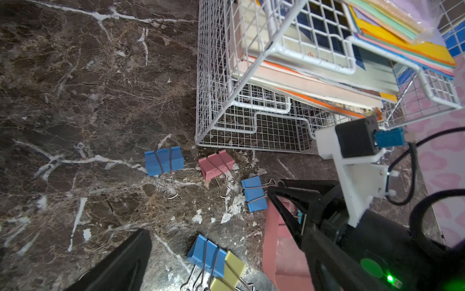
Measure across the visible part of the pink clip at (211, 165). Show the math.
True size ≈ 5.2 cm
Endpoints: (201, 171), (230, 156)
Apparent size = √((230 − 201)² + (171 − 156)²) = 33 px
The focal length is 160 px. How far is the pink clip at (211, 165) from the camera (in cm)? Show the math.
Distance = focal length × true size ÷ apparent size = 160 × 5.2 ÷ 33 = 25.2 cm
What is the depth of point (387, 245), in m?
0.135
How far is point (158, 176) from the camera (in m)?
0.234
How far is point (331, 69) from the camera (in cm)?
9.8
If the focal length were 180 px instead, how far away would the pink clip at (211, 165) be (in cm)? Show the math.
Distance = focal length × true size ÷ apparent size = 180 × 5.2 ÷ 33 = 28.4 cm
